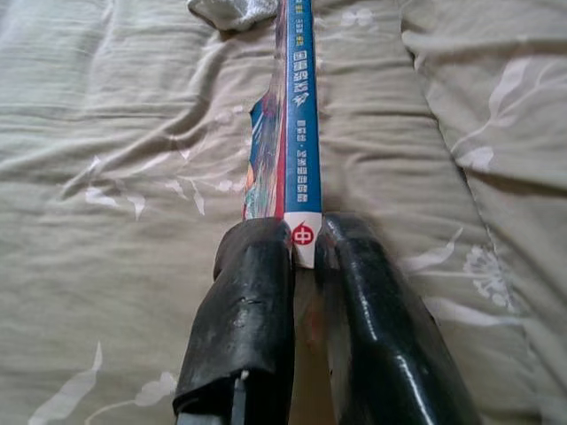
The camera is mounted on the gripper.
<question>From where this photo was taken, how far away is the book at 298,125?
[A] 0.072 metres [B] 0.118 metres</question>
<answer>B</answer>
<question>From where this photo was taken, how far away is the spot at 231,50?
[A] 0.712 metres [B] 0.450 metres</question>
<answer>B</answer>
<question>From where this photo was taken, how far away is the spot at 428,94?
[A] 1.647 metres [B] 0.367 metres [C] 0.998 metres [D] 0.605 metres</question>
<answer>B</answer>
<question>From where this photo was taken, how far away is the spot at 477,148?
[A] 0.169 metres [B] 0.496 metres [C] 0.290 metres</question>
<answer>C</answer>
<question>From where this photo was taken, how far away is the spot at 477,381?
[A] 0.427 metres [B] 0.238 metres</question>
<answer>B</answer>
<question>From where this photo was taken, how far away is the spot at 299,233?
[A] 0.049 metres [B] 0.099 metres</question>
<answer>B</answer>
